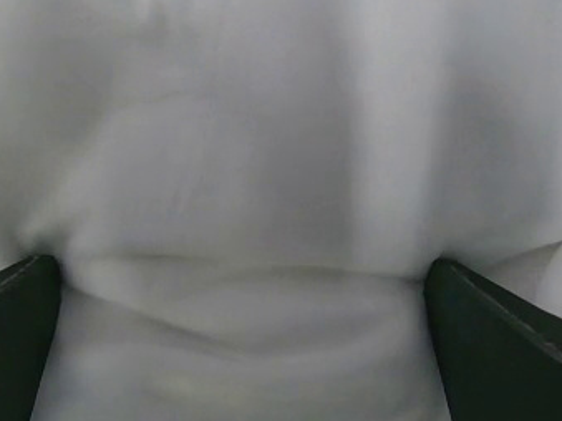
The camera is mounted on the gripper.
what depth is the white shirt located at (246, 100) at roughly 13.4 centimetres
Along the viewing direction, how far away is pixel (92, 342)? roughly 14.1 centimetres
Estimate how far from the lens pixel (431, 211) is. roughly 14.0 centimetres
